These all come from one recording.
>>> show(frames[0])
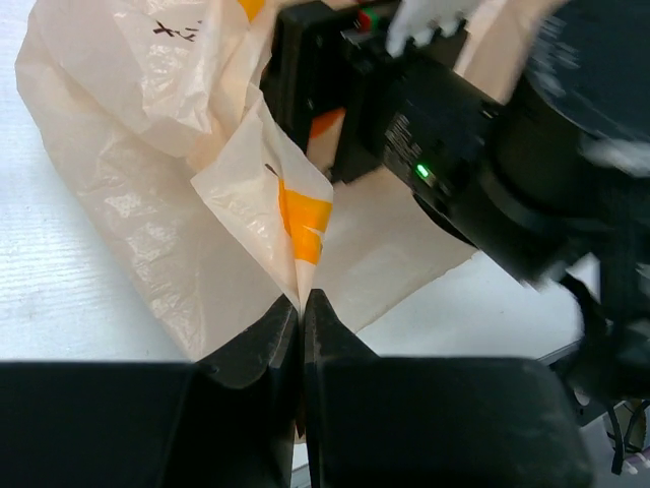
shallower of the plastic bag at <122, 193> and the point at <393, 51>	the point at <393, 51>
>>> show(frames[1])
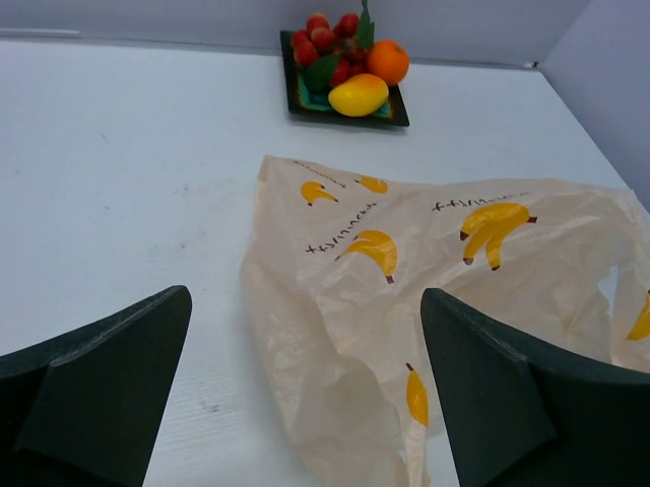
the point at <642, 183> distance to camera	75.1 centimeters
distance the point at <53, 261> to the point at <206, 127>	27.7 centimeters
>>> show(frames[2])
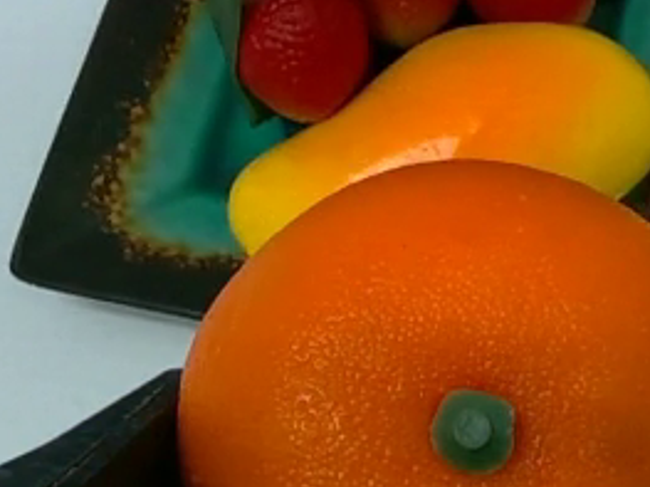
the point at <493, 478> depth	9.9 centimeters
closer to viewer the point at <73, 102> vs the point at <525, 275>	the point at <525, 275>
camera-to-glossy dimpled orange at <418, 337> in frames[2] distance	10.5 centimeters
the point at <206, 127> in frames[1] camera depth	58.4 centimeters
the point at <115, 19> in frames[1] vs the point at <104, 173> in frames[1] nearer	the point at <104, 173> in frames[1]
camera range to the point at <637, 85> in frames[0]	9.7 centimeters
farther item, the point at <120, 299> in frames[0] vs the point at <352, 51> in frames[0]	the point at <120, 299> in frames[0]
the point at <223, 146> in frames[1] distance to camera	57.3 centimeters
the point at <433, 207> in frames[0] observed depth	17.8 centimeters
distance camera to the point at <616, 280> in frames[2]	10.8 centimeters
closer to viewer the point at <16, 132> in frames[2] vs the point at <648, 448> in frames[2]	the point at <648, 448> in frames[2]
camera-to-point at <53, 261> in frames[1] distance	43.0 centimeters
